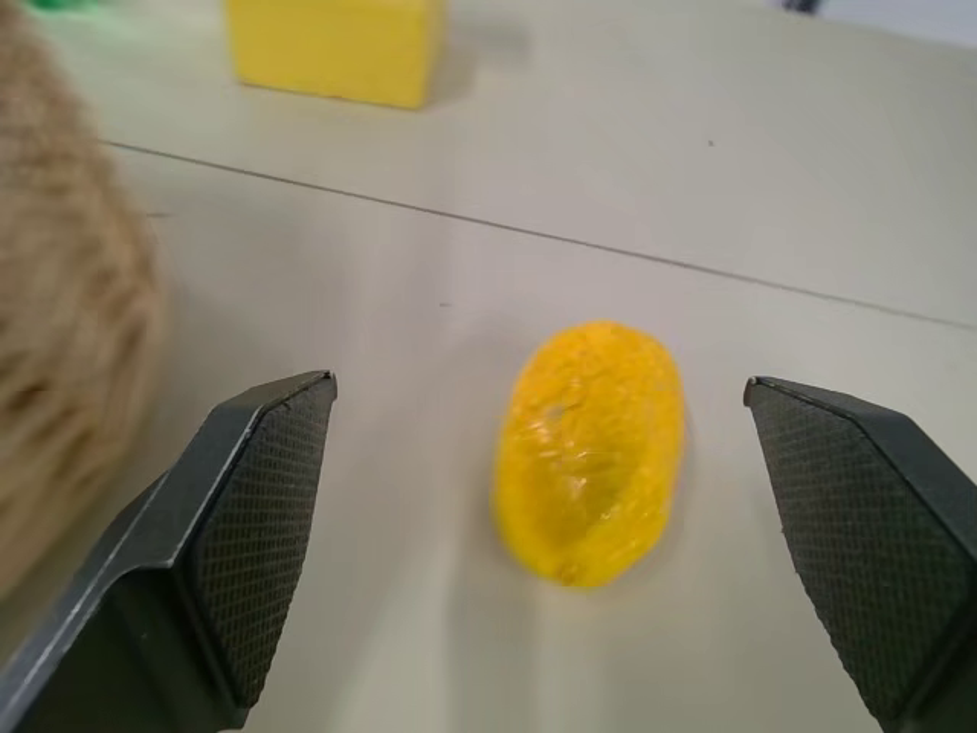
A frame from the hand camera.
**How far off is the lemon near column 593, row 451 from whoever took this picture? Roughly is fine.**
Relative to the camera, the lemon near column 593, row 451 sits at a depth of 5 in.

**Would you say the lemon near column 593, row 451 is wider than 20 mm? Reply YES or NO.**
YES.

